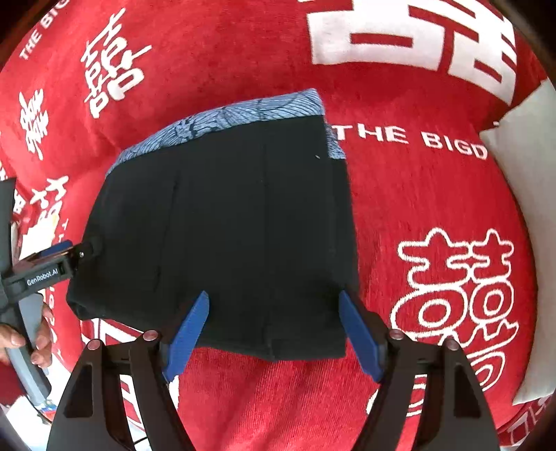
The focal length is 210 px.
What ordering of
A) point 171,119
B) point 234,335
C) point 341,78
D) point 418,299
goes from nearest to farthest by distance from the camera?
1. point 234,335
2. point 418,299
3. point 341,78
4. point 171,119

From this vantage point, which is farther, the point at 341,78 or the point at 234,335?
the point at 341,78

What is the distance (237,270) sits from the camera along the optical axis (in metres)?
0.122

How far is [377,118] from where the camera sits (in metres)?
0.201

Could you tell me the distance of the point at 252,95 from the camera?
22.0 cm

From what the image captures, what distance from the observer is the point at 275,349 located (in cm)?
10.5

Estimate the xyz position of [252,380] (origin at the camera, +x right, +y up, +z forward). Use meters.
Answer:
(-0.016, -0.115, 0.143)

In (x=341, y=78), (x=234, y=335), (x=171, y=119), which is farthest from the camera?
(x=171, y=119)

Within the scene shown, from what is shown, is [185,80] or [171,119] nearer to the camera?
[185,80]

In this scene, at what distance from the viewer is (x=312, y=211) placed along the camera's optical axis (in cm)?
12.3

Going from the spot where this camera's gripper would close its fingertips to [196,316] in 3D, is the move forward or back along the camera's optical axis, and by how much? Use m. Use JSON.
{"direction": "back", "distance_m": 0.035}

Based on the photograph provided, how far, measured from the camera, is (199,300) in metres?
0.101

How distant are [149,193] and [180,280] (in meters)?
0.083

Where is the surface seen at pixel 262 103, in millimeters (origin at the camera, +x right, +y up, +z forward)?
(-8, 101, 139)

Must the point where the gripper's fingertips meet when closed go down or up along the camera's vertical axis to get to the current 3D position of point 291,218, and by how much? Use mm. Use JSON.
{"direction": "up", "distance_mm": 47}

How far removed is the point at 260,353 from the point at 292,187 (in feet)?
0.328

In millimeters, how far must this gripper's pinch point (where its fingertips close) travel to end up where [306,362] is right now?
65

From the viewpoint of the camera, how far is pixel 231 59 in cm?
17.0

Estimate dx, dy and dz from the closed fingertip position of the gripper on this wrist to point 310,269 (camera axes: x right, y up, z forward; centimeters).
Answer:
(2.0, 1.8, -1.5)

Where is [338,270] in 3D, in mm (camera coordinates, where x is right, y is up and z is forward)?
(36, -19, 115)

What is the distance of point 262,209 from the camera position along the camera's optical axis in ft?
0.423

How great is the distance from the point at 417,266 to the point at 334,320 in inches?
3.73

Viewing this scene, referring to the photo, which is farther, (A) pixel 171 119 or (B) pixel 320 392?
(A) pixel 171 119

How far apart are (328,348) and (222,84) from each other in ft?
0.905

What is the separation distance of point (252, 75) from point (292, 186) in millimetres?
168

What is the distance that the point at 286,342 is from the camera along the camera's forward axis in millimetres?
105
